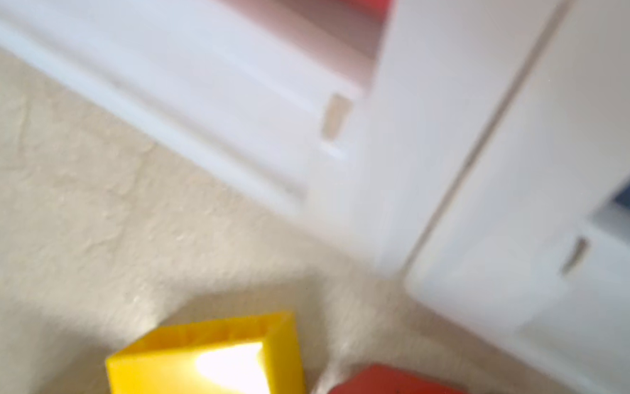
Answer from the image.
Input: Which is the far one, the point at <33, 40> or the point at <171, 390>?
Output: the point at <171, 390>
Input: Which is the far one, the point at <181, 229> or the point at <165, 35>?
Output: the point at <181, 229>
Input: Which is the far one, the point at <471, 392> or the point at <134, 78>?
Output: the point at <471, 392>
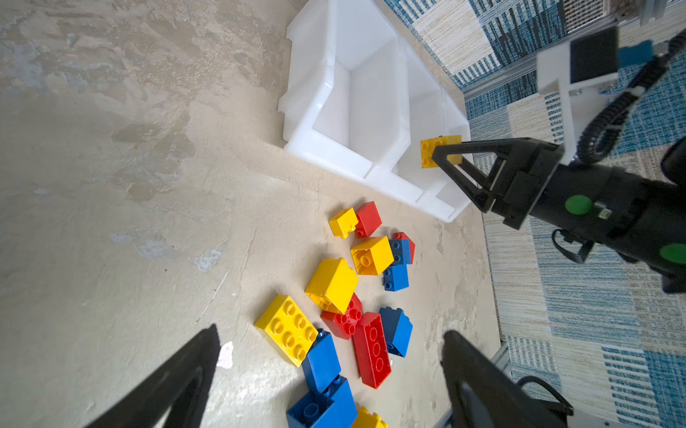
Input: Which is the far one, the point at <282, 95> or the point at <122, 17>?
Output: the point at <282, 95>
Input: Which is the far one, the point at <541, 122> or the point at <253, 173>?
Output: the point at <541, 122>
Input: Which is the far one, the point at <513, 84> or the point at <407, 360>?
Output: the point at <513, 84>
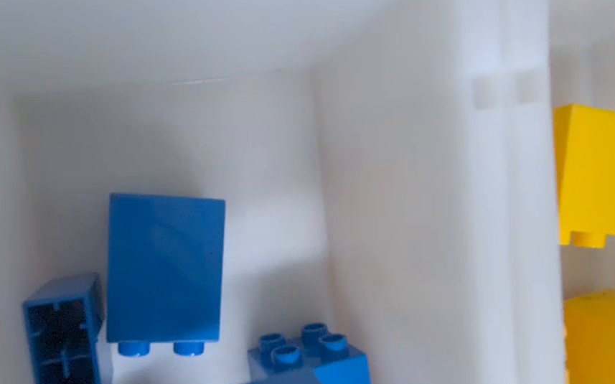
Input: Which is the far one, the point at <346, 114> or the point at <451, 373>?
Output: the point at <346, 114>
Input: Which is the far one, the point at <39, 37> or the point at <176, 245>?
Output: the point at <176, 245>
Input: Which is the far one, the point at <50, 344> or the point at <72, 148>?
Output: the point at <72, 148>
